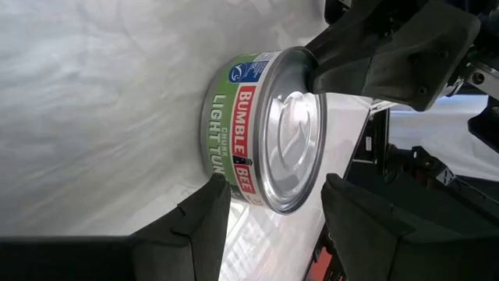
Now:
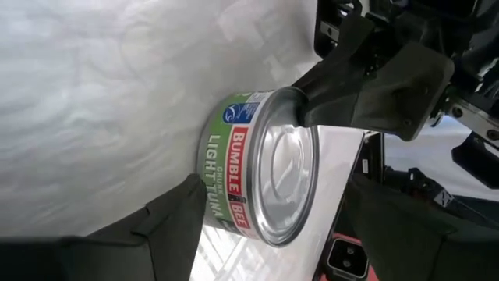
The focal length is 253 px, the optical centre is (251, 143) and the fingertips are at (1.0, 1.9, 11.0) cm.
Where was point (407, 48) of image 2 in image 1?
[427, 8]
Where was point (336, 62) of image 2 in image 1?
[348, 25]
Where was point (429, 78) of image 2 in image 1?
[450, 40]
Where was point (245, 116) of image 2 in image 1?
[253, 75]
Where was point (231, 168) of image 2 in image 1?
[237, 128]
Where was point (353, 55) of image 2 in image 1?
[367, 18]
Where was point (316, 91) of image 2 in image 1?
[327, 56]
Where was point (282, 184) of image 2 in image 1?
[289, 151]
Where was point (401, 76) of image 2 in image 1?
[420, 38]
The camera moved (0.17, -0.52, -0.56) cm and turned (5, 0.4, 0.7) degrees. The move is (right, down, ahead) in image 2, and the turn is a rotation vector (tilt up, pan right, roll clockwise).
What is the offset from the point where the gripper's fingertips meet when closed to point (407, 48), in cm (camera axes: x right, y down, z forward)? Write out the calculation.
In image 1: (427, 8)
Lens distortion: small, but the parallax is too slight for a reliable depth
Depth by eye ≈ 13.6 cm
Right of the camera = (x - centre x) × depth / focal length = (407 - 251) × 13.6 / 253 = 8.4 cm
Down from the camera = (y - centre y) × depth / focal length = (48 - 143) × 13.6 / 253 = -5.1 cm
Offset = (right, down, depth) - fingertips = (8.4, -5.1, 13.6) - (1.0, 1.9, 11.0) = (7.4, -7.0, 2.6) cm
Would the fingertips close on that exact spot? no
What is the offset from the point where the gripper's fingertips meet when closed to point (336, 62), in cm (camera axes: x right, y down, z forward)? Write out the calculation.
In image 1: (348, 25)
Lens distortion: small
With the camera's turn undone = (348, 25) rotated by (-5, -0.4, -0.7) degrees = (341, 50)
Disparity in y = 50 - 62 = -12 px
Pixels from centre = 50 - 143 = -93 px
Depth = (focal length × move down - pixels from centre × move ahead) / disparity = (253 × (-0.52) - (-93) × (-0.56)) / (-12) = (-131.56 - 52.08) / (-12) = -183.64 / (-12) = 15.3 cm
Right of the camera = (x - centre x) × depth / focal length = (336 - 251) × 15.3 / 253 = 5.1 cm
Down from the camera = (y - centre y) × depth / focal length = (62 - 143) × 15.3 / 253 = -4.9 cm
Offset = (right, down, depth) - fingertips = (5.1, -4.9, 15.3) - (1.0, 1.9, 11.0) = (4.1, -6.8, 4.3) cm
Would the fingertips close on that exact spot? no
